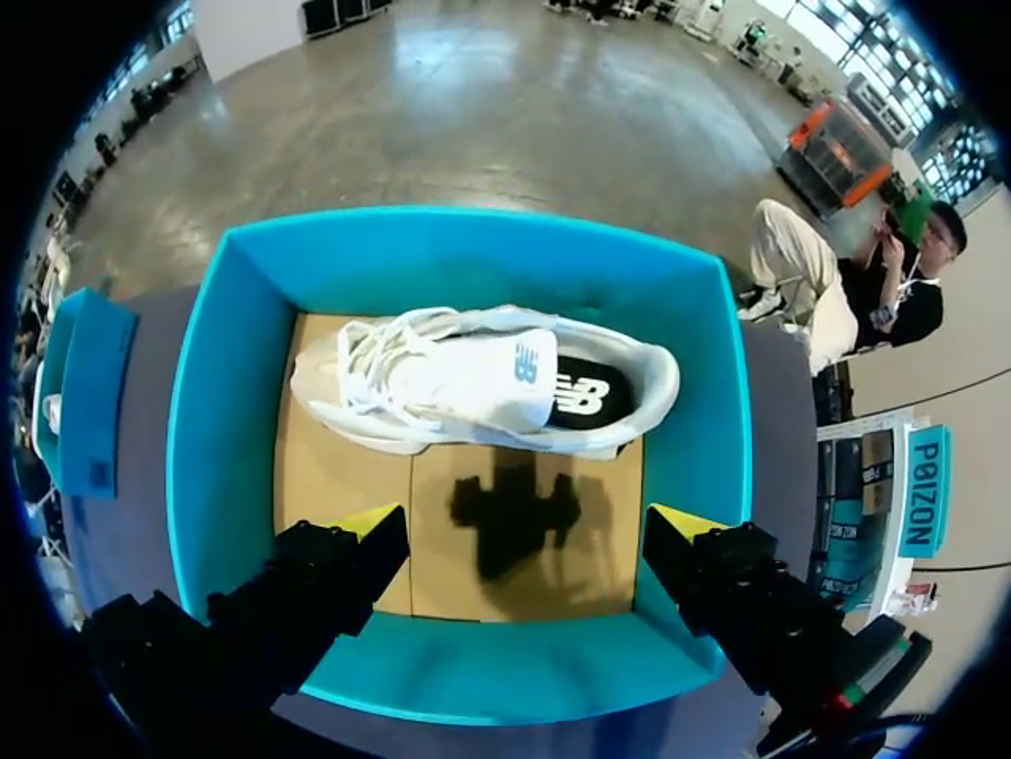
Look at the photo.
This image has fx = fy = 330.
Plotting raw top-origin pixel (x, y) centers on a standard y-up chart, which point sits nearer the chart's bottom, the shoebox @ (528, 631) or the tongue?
The tongue
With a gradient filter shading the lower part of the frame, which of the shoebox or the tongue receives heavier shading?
The shoebox
